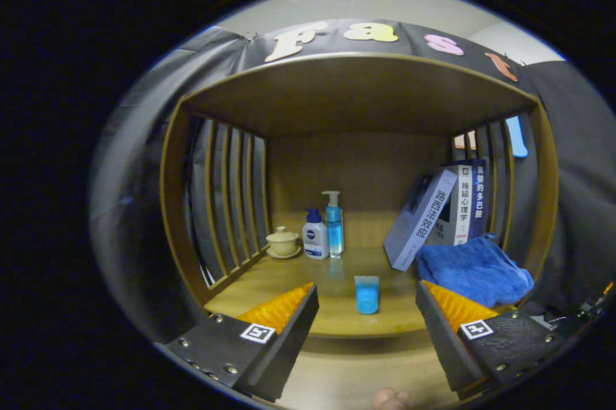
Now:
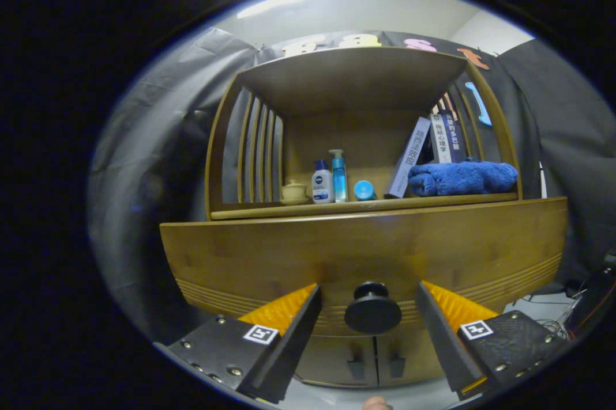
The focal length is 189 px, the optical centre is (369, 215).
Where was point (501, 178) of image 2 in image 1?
[514, 301]
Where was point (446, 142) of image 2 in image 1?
[468, 208]
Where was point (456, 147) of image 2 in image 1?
[478, 215]
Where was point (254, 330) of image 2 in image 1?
on the gripper
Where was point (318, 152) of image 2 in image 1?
[309, 188]
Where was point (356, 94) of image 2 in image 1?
[361, 118]
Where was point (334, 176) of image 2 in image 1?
[329, 229]
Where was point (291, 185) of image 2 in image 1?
[278, 238]
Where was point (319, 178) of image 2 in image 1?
[311, 233]
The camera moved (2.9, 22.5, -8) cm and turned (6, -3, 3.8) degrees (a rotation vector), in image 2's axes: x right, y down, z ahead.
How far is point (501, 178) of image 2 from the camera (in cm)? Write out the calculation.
Match in image 1: (514, 301)
Lens distortion: too large to triangulate
Depth by eye ≈ 24.6 cm
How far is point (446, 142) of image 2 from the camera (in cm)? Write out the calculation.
Match in image 1: (468, 208)
Lens distortion: too large to triangulate
Depth by eye ≈ 43.5 cm
